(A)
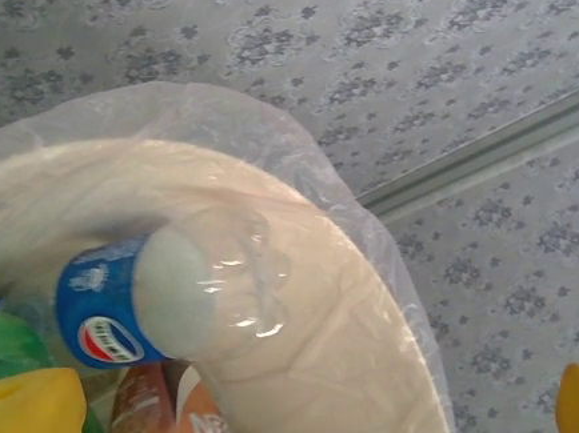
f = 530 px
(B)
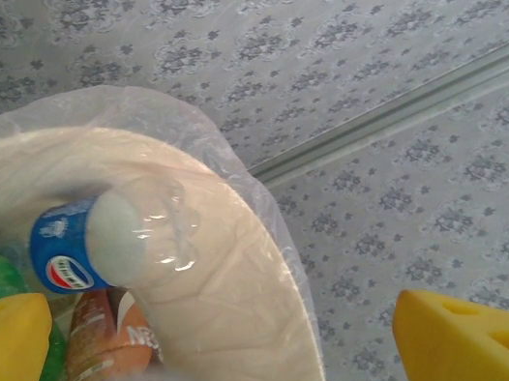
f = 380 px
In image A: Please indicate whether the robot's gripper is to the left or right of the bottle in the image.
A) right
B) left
A
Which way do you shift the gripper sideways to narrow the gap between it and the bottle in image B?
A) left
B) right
A
